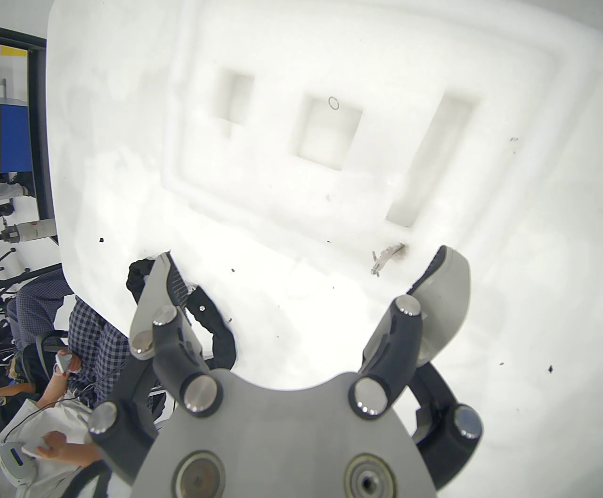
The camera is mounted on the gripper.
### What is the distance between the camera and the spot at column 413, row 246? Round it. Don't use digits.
Seventeen centimetres

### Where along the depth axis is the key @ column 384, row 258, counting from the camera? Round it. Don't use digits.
Eighteen centimetres

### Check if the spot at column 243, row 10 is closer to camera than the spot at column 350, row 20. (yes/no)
No

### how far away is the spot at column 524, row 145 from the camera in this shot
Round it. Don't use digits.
Thirteen centimetres

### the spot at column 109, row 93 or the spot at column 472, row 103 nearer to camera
The spot at column 472, row 103

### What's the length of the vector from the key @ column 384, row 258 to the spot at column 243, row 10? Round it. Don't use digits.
Twenty-three centimetres

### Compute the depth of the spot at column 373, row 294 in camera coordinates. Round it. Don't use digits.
Twenty-three centimetres

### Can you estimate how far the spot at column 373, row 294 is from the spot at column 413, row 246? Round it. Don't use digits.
Eight centimetres

